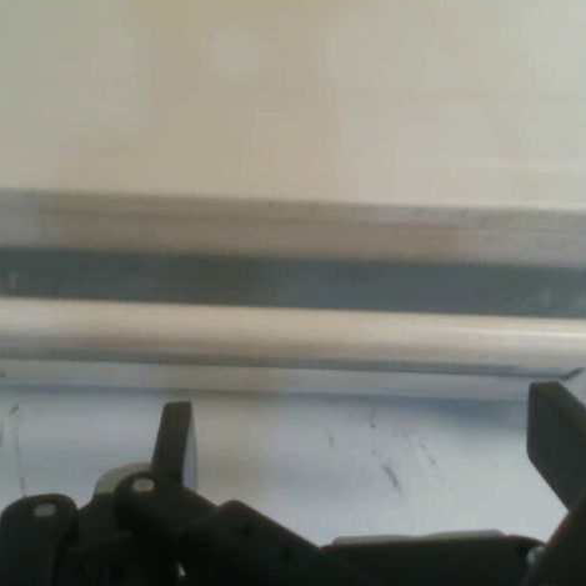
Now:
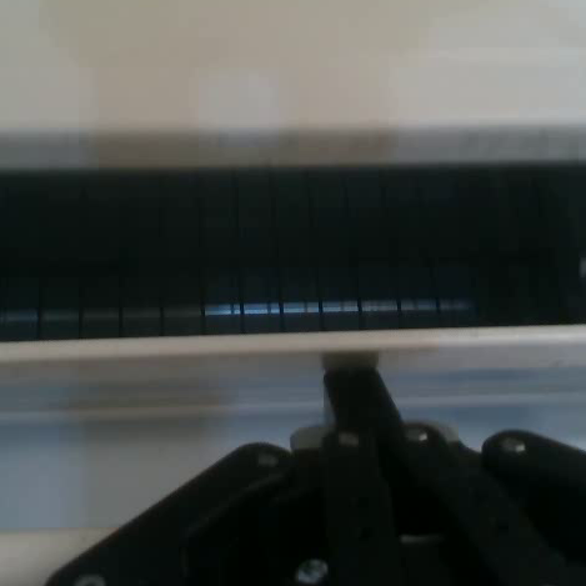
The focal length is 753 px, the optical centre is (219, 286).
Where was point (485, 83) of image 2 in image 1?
[423, 176]
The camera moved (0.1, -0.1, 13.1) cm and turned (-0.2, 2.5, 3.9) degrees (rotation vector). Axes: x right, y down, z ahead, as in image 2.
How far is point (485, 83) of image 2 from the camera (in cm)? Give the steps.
In image 1: (423, 176)
Lens distortion: small
Without the rotation = (423, 176) rotated by (0.2, -2.5, -3.9) degrees = (380, 162)
Parallax in x = 380 - 485 = -105 px
Pixels from centre = 380 - 219 = 161 px
Depth = (focal length · move right - pixels from centre · move ahead) / parallax = (753 · 0.1 - 161 · 13.1) / (-105) = (75.3 - 2109.1) / (-105) = -2033.8 / (-105) = 19.4 cm
